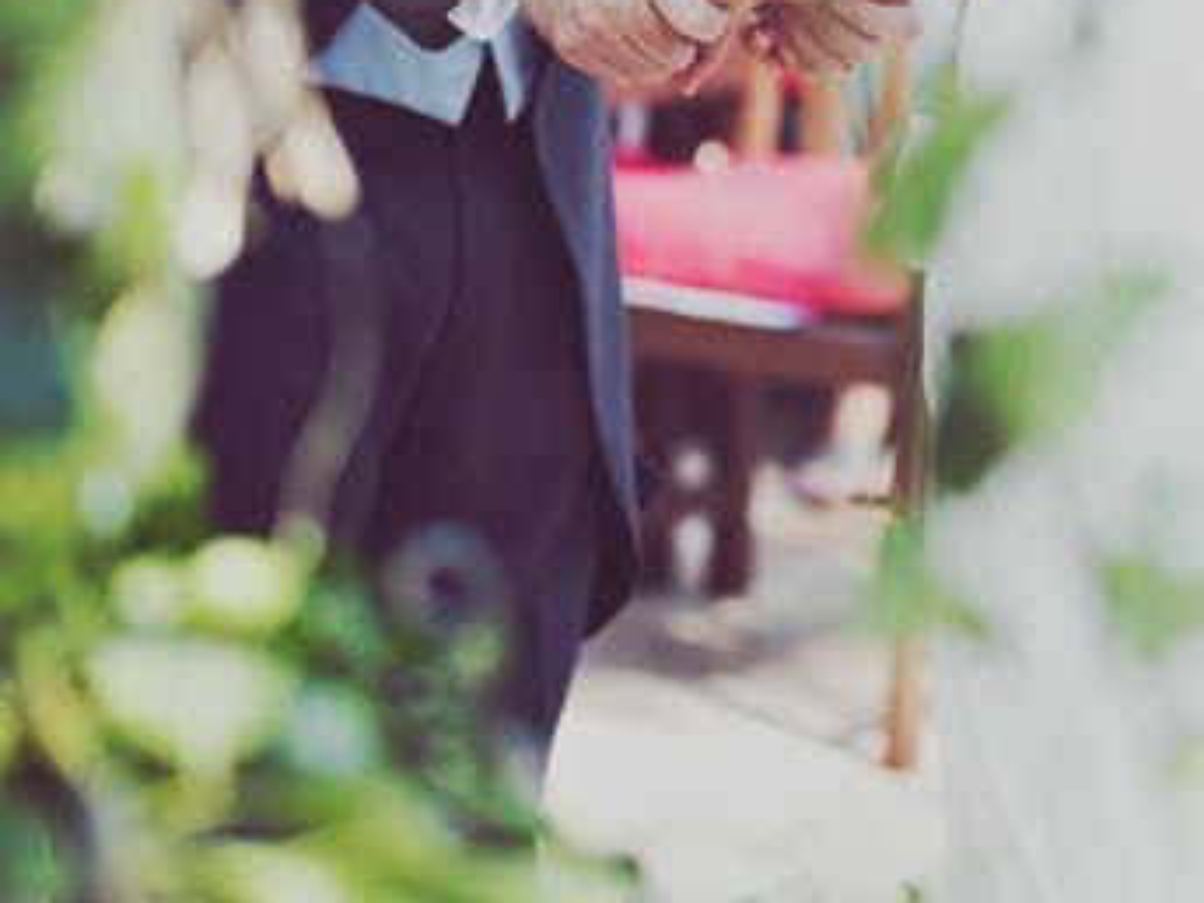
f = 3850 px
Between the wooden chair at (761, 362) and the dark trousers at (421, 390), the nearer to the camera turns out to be the dark trousers.
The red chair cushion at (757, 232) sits 436 cm from the camera.
